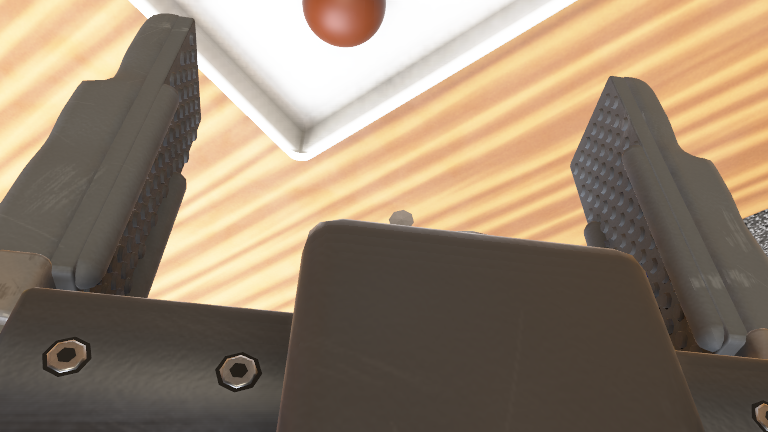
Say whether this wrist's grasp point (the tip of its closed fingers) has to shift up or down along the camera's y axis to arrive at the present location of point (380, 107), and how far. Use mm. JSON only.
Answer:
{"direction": "up", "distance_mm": 34}

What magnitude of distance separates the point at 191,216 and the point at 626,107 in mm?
389

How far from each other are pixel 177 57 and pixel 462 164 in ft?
1.062

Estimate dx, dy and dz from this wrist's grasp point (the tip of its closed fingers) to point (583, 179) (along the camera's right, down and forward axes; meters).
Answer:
(0.046, 0.020, 0.003)

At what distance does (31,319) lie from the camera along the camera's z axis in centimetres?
7.0

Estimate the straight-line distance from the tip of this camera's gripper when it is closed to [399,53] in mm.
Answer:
228

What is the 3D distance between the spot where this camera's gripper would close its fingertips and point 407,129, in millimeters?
266

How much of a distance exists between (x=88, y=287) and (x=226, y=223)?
0.397m

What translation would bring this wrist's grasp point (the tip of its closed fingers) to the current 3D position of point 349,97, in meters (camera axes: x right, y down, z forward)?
(-0.025, -0.044, 0.237)

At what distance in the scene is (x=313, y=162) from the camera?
17.31 inches

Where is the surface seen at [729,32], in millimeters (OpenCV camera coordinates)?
(200, -106, 371)

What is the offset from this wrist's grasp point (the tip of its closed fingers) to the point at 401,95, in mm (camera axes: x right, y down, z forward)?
(6, -39, 207)

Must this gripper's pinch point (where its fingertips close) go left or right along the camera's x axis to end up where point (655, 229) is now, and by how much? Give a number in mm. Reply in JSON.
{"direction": "right", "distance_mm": 45}

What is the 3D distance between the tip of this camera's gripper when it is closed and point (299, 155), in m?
0.242

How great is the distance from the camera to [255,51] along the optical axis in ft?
1.226

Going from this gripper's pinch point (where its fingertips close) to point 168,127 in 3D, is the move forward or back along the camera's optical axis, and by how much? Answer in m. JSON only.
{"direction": "back", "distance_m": 0.037}

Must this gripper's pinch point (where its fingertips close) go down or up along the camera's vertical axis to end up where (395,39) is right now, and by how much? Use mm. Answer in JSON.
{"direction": "up", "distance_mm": 72}

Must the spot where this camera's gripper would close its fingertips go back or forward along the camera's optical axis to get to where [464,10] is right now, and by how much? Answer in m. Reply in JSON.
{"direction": "forward", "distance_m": 0.200}

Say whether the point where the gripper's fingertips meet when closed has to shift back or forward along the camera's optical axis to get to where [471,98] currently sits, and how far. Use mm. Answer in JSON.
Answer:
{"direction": "forward", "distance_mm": 248}

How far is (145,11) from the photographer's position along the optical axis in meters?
0.329
